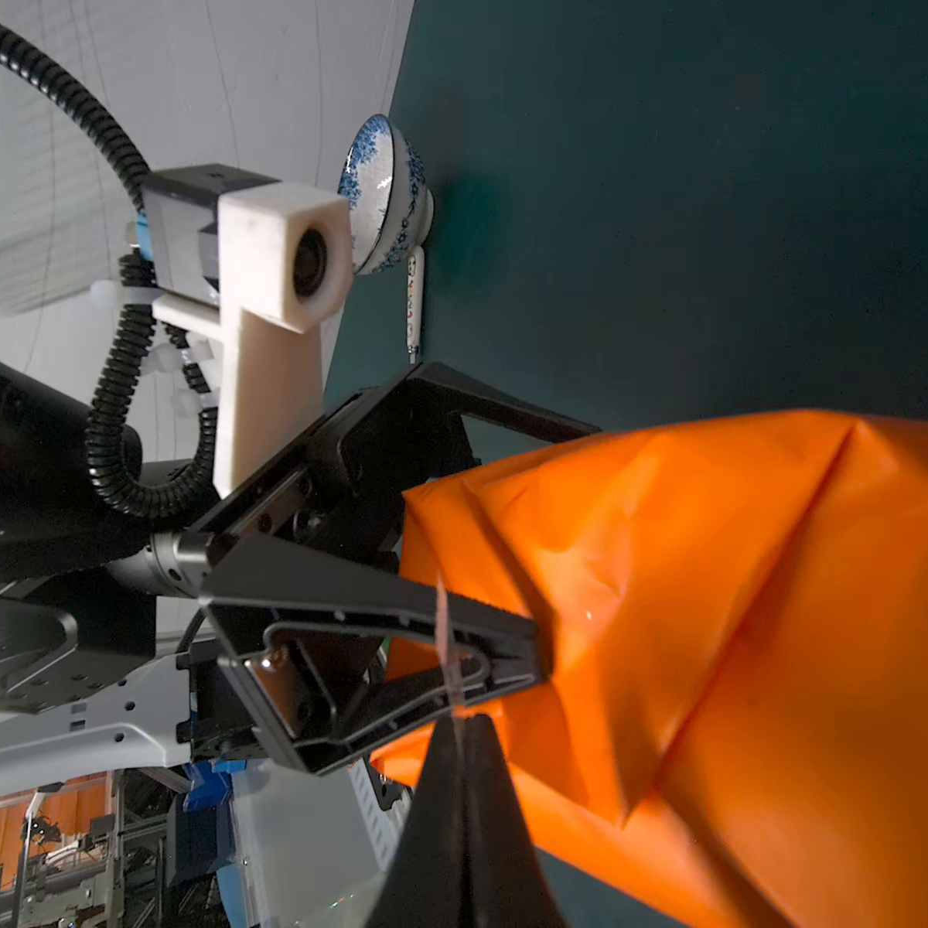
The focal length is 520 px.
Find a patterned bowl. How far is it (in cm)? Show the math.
Location: (384, 188)
Edge pixels: (370, 118), (399, 261)
Size in the image = √((399 − 370)² + (261 − 118)²) = 146 px
True size ≈ 11.2 cm
Depth = focal length × true size / size in the image = 520 × 11.2 / 146 = 39.9 cm
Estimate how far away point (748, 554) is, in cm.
9.9
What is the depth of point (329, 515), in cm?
17.4
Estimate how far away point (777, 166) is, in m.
0.214
